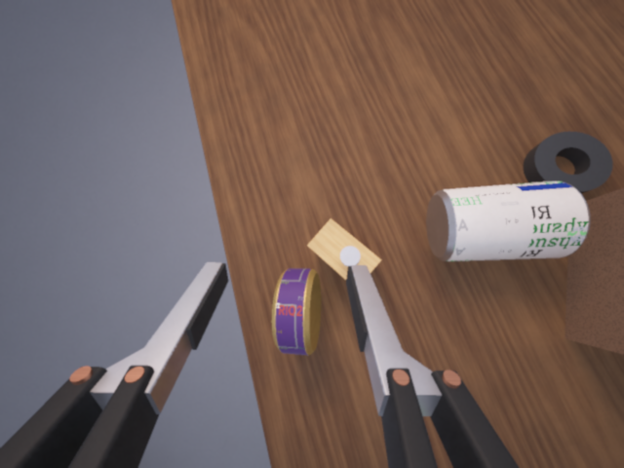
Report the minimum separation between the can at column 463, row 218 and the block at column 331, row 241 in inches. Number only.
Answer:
2.4
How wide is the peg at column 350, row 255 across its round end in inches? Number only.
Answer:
0.7
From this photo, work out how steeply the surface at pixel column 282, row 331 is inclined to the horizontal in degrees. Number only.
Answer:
22
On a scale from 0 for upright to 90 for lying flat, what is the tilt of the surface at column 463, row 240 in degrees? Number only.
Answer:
55
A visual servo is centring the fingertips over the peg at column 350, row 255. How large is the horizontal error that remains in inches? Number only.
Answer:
1.5
